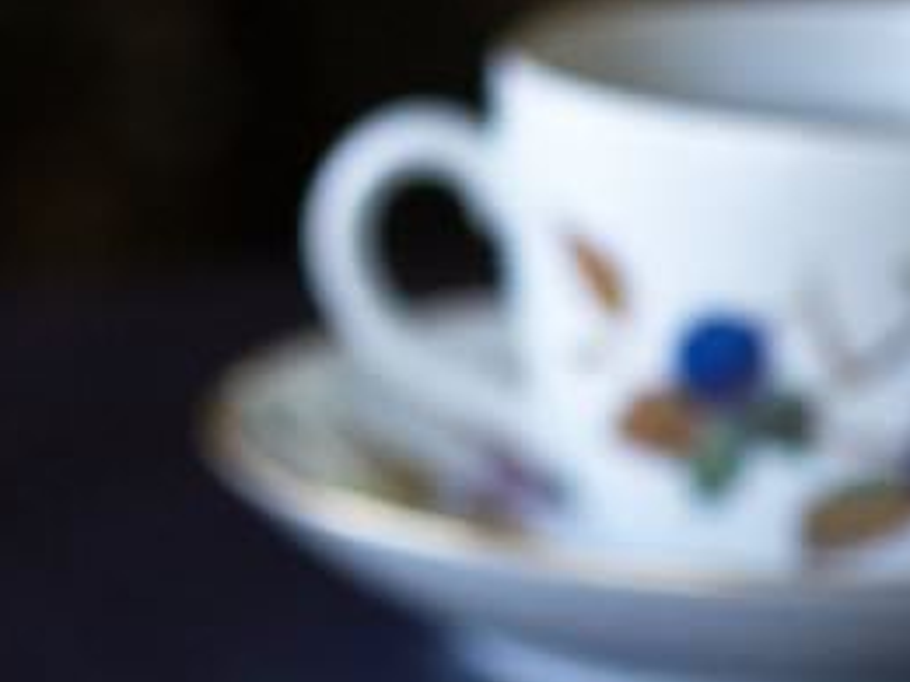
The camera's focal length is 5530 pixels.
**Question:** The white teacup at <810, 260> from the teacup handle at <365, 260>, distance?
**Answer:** About 7.4 centimetres.

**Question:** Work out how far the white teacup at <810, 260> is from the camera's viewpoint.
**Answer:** About 59.9 centimetres.

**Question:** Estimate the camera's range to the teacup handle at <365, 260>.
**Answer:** About 65.4 centimetres.

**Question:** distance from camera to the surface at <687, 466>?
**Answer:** About 61.6 centimetres.

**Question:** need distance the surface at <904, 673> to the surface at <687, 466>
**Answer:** About 4.1 centimetres.

